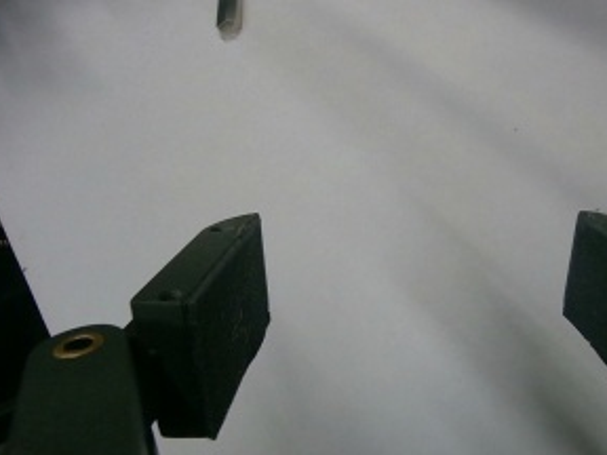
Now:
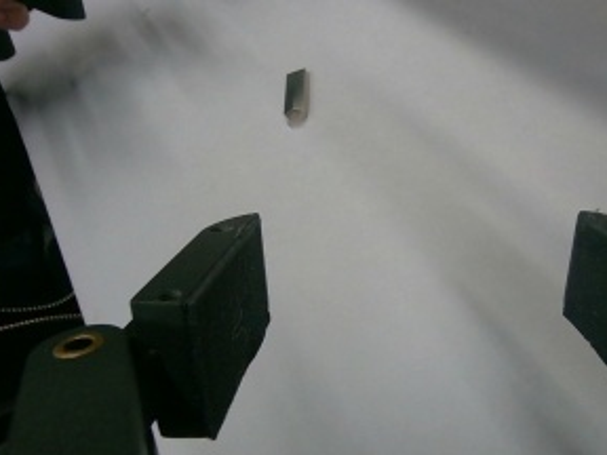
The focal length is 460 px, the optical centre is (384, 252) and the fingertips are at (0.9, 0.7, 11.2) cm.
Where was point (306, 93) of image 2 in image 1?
[239, 4]
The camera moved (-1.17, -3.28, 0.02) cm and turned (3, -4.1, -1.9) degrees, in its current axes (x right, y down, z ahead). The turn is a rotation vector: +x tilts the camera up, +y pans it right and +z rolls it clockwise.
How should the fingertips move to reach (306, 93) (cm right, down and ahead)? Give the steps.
Match in image 1: (239, 4)
Lens distortion: small
Corrected for the turn = (239, 4) rotated by (-3, 4.1, 1.9) degrees = (285, 35)
Disparity in y = 35 - 93 = -58 px
Pixels from centre = 35 - 252 = -217 px
Depth = (focal length × move down - pixels from centre × move ahead) / disparity = (460 × (-3.28) - (-217) × 0.02) / (-58) = (-1508.8 - (-4.34)) / (-58) = -1504.46 / (-58) = 25.9 cm
Right of the camera = (x - centre x) × depth / focal length = (306 - 384) × 25.9 / 460 = -4.4 cm
Down from the camera = (y - centre y) × depth / focal length = (93 - 252) × 25.9 / 460 = -9.0 cm
Offset = (right, down, depth) - fingertips = (-4.4, -9.0, 25.9) - (0.9, 0.7, 11.2) = (-5.3, -9.7, 14.7) cm
Between the fingers? no
